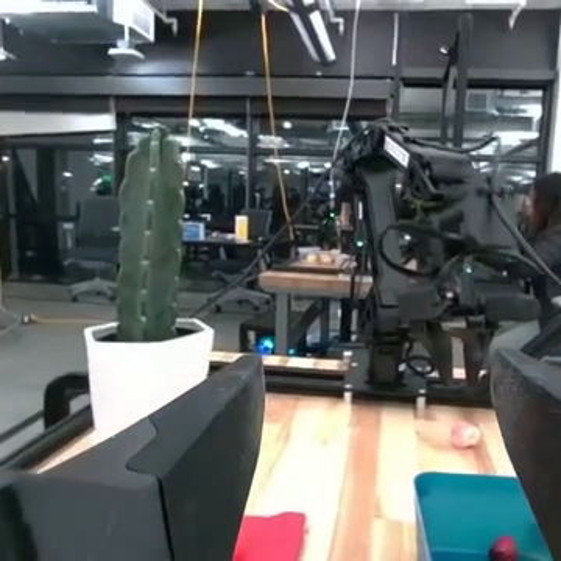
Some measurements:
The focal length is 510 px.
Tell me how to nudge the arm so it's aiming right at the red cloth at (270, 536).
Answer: 2.4 inches to the left and 11.5 inches down
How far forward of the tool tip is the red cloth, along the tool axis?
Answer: 9.2 inches
